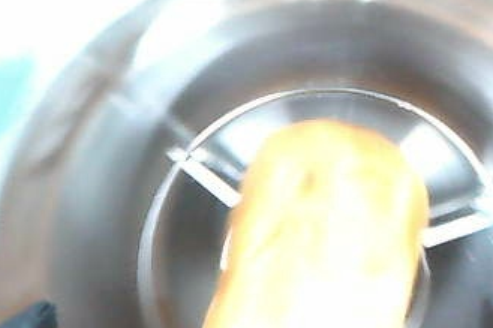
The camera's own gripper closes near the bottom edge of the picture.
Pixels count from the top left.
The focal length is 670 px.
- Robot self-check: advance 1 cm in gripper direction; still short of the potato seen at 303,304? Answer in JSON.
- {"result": true}
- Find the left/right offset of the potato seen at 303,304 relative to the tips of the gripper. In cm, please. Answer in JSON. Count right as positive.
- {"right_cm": 0.7}
